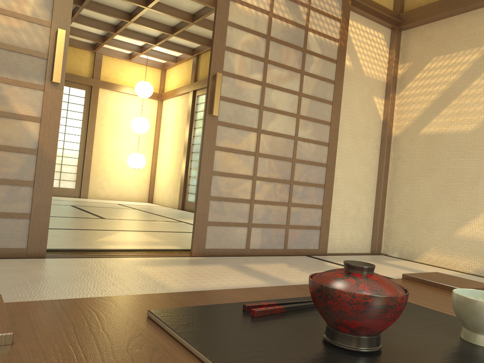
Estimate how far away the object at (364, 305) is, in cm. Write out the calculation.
Endpoints: (310, 294), (408, 294)
True size ≈ 10.2 cm
Size in pixels = 408 - 310 = 98 px
Focal length ≈ 420 px
Depth = focal length × true size / size in pixels = 420 × 10.2 / 98 = 43.7 cm
